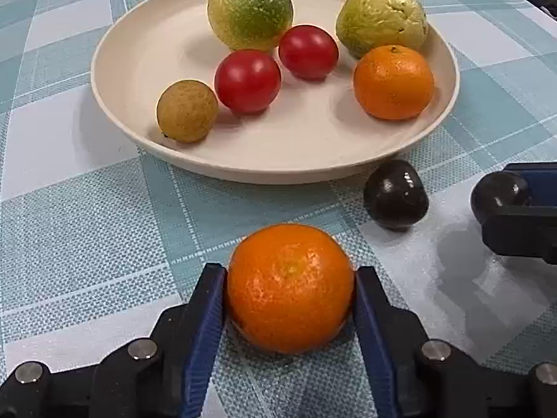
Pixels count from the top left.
How much distance separates the camera from the cream round plate?
approx. 18.3 centimetres
I'd like to know the width of the fruit at (290, 281).
approx. 3.6 centimetres
Depth to the fruit at (290, 281), please.
approx. 10.3 centimetres
Could you work out the distance between the cream round plate at (315, 133) and the fruit at (290, 281)?
approx. 9.4 centimetres
